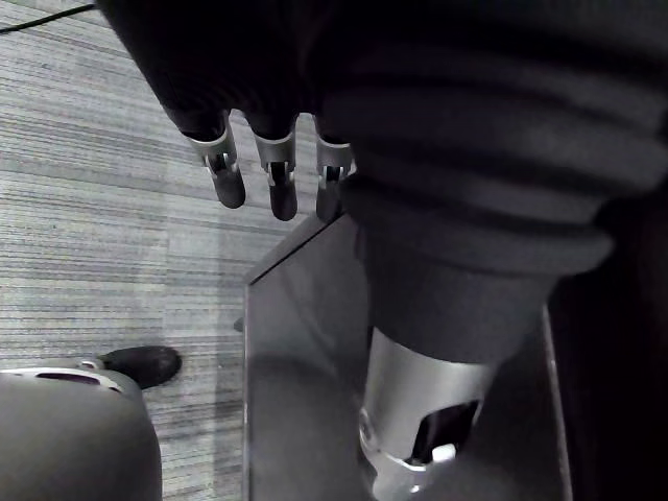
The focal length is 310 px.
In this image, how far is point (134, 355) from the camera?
0.508 metres

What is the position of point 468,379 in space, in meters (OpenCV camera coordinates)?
(0.029, 0.027, 0.071)

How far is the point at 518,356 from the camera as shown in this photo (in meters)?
0.076

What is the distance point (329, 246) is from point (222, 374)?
483 millimetres

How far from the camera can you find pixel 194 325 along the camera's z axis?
57.0 centimetres

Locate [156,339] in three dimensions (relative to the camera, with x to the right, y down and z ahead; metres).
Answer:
(-0.319, 0.136, 0.541)

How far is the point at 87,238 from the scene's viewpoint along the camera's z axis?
0.525 metres

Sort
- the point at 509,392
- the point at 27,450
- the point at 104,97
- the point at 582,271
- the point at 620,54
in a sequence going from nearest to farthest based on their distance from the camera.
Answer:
the point at 620,54
the point at 582,271
the point at 509,392
the point at 27,450
the point at 104,97

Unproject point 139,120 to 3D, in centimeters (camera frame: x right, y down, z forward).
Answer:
(-38.3, -26.6, 59.4)

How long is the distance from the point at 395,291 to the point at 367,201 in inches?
0.79

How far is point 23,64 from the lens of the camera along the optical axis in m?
0.526

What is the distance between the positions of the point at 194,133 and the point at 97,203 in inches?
22.47

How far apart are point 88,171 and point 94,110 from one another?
120 mm

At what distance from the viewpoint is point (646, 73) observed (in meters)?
0.037

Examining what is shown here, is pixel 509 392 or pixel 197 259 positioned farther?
pixel 197 259

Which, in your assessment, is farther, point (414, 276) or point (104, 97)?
point (104, 97)

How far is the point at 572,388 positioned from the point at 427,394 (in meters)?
0.029

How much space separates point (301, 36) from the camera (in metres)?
0.048

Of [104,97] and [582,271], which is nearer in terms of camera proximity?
[582,271]

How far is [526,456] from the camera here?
0.075 metres

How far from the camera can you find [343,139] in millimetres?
60

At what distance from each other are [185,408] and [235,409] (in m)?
0.084

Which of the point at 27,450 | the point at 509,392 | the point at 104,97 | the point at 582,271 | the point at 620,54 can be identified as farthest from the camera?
the point at 104,97
